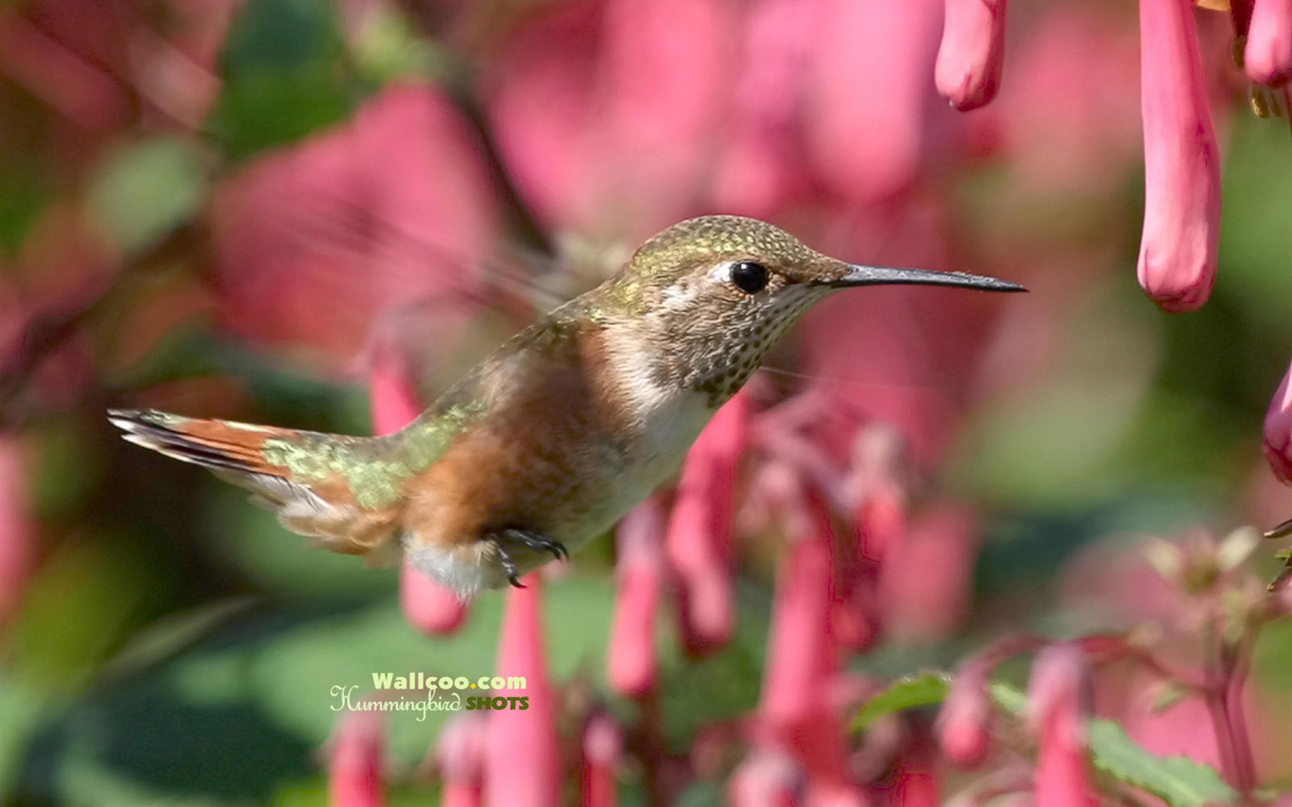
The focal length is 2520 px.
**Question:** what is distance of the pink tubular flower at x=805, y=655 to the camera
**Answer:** 25.7 cm

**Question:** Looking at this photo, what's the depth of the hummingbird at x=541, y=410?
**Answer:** 23.3 cm

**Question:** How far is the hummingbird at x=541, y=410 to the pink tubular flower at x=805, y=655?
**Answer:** 4.3 cm

